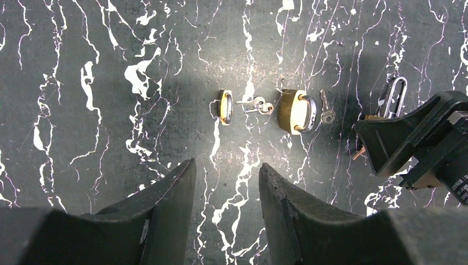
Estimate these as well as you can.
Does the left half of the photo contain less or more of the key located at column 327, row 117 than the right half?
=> less
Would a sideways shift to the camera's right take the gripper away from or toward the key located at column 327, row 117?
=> toward
